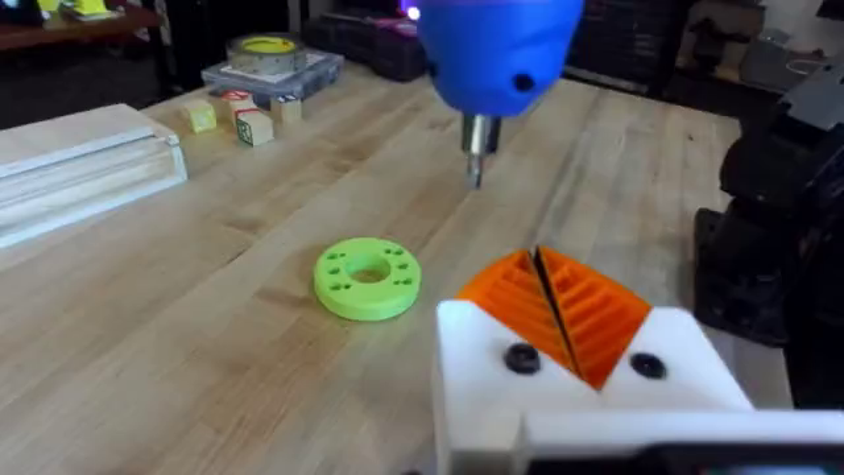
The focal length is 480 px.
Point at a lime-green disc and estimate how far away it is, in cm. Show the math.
Pixel: (367, 272)
Edge pixels: (314, 279), (420, 279)
Size in the image = 420 - 314 = 106 px
Physical size ~ 8.5 cm
Depth = focal length * physical size / size in the image = 480 * 8.5 / 106 = 38.5 cm
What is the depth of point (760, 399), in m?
0.350
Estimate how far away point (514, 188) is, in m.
0.567
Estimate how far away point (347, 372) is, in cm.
33.7
